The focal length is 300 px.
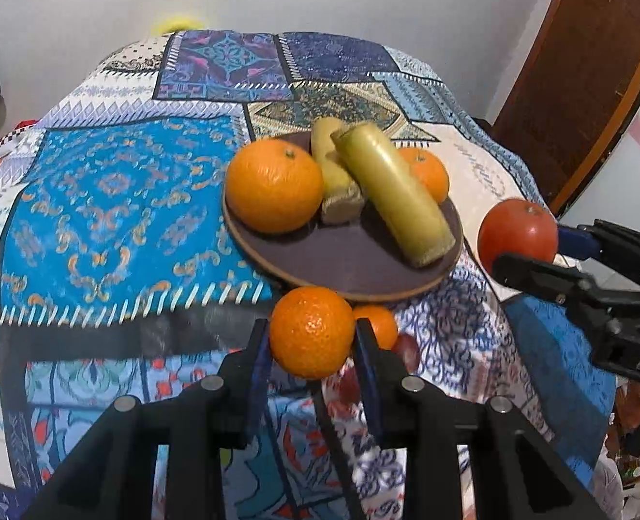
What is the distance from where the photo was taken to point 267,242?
0.642 feet

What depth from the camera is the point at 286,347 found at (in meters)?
0.101

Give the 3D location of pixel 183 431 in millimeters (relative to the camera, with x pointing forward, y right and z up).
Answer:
(57, -32, -41)

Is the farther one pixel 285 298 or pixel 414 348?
pixel 414 348

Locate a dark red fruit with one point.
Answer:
(407,350)

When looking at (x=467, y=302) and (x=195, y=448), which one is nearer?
(x=195, y=448)

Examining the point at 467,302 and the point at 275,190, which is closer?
the point at 275,190

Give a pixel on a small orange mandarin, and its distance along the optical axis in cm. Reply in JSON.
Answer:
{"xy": [313, 331], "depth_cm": 10.1}

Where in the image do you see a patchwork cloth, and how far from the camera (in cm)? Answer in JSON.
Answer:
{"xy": [119, 191], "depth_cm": 20.0}

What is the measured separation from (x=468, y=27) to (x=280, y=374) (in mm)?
1925

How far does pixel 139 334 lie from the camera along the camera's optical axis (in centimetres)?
15.1

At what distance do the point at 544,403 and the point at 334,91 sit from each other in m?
0.468

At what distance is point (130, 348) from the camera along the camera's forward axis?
145 mm

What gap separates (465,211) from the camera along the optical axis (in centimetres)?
27.9

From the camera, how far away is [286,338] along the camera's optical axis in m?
0.101

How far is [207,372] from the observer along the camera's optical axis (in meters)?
0.148

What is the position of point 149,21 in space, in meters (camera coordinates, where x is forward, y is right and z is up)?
(0.720, -0.655, 0.913)

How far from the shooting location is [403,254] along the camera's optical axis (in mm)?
218

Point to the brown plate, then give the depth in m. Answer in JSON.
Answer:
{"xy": [362, 274], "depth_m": 0.197}

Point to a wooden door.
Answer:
(588, 66)

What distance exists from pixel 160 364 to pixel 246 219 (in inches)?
4.08

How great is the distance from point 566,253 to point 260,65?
49.0 centimetres
